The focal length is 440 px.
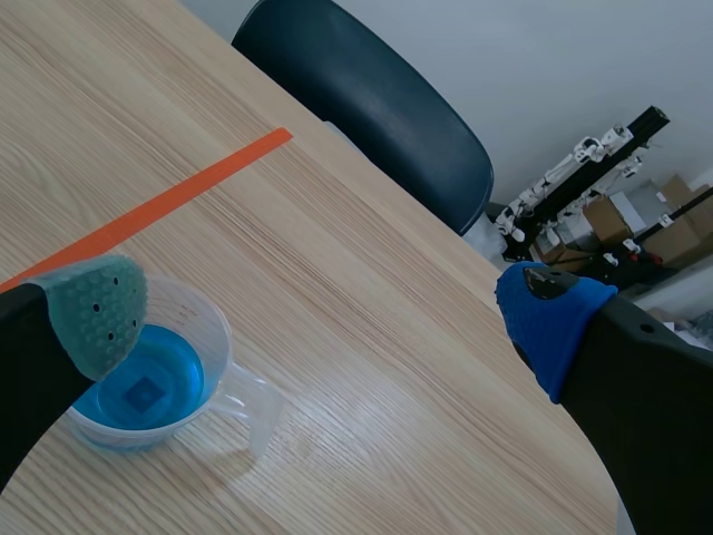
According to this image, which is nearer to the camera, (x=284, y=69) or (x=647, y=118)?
(x=284, y=69)

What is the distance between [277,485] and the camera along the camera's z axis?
12.24 inches

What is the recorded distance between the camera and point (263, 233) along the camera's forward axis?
0.426m

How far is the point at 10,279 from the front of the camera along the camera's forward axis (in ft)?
0.986

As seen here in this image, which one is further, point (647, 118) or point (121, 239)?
point (647, 118)

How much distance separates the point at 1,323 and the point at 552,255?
2077mm

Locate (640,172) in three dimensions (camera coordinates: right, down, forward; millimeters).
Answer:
(1152, -388, 1796)

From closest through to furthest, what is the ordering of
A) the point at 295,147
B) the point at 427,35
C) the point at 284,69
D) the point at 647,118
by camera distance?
1. the point at 295,147
2. the point at 284,69
3. the point at 427,35
4. the point at 647,118

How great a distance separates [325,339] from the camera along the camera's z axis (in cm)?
39.5

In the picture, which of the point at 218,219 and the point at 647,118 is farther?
the point at 647,118

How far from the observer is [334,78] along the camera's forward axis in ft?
2.002

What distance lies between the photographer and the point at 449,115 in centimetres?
59.5

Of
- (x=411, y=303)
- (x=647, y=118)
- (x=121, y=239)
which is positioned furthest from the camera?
(x=647, y=118)

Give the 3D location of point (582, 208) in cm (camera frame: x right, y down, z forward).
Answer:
(91.4, -23.5, 181.3)

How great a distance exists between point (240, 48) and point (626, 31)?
46.64 inches

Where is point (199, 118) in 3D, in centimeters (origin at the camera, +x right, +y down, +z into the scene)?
(-17.7, -15.8, 46.8)

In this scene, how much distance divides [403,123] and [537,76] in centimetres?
97.1

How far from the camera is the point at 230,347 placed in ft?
0.838

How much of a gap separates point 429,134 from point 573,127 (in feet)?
3.863

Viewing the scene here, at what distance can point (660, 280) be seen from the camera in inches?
79.01

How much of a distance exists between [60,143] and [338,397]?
326mm

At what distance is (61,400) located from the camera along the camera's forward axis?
0.292 ft

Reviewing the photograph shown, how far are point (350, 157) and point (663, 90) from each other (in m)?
1.427
